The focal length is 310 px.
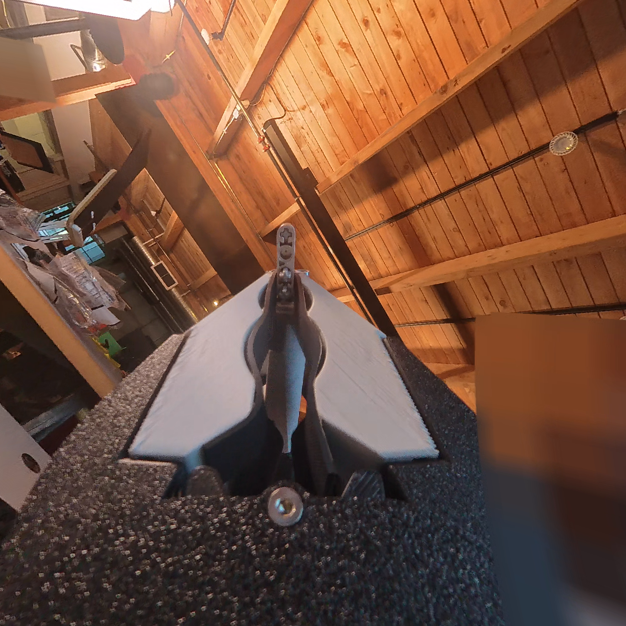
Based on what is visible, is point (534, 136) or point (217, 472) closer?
point (217, 472)

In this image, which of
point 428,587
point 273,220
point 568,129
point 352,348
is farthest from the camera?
point 273,220

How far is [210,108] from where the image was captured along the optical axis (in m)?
3.805

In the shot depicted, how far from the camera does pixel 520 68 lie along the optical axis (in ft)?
6.360

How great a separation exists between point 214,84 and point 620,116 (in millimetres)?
3699

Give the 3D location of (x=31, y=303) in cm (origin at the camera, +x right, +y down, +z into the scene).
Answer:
(-47.4, -1.6, 48.6)

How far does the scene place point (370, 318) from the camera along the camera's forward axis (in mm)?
3453

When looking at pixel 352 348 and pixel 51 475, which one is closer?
pixel 51 475

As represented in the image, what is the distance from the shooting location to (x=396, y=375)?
3.35 inches

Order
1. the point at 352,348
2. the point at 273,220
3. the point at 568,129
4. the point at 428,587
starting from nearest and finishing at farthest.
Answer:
the point at 428,587, the point at 352,348, the point at 568,129, the point at 273,220

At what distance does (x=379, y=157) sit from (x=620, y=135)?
1.538 metres

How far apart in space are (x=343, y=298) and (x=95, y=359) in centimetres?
339.7

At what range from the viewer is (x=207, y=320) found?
100 mm

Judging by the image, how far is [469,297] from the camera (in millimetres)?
3060

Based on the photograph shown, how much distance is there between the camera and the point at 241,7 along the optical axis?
2.828 m

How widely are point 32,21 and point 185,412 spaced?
6.120 metres

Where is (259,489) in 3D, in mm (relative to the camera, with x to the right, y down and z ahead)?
(-24, 77, 134)

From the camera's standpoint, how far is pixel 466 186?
252.3 centimetres

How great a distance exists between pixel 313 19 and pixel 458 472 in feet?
11.201

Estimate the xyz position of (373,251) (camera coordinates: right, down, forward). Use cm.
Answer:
(65.0, -68.0, 351.6)

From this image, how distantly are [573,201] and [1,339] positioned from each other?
319.8 cm

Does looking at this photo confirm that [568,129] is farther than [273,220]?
No

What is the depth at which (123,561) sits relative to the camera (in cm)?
4.4
